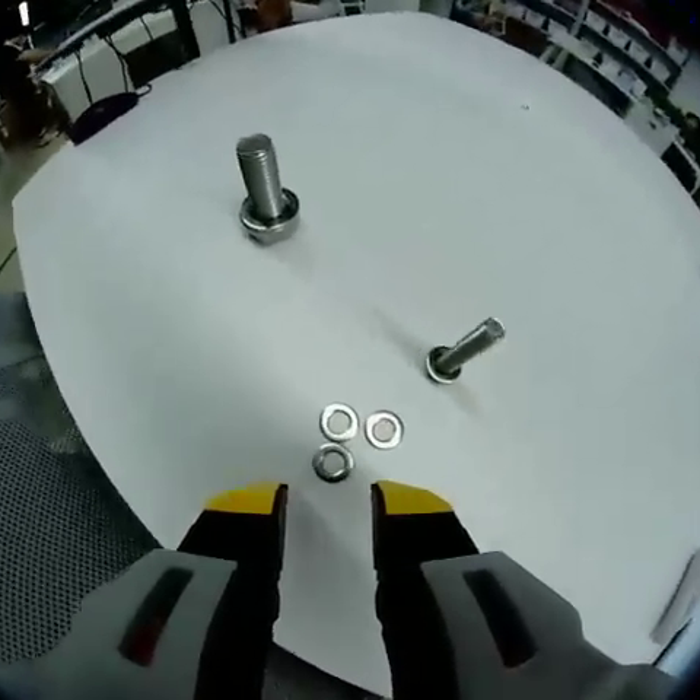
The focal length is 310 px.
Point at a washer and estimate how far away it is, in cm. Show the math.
Pixel: (382, 416)
Edges: (384, 411), (384, 448)
Size in pixels = 448 - 411 = 37 px
Real size ~ 1.8 cm
Distance from the camera = focal length * real size / size in pixels = 310 * 1.8 / 37 = 15.1 cm
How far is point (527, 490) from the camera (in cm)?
13.4
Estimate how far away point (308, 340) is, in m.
0.16
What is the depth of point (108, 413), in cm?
15.5
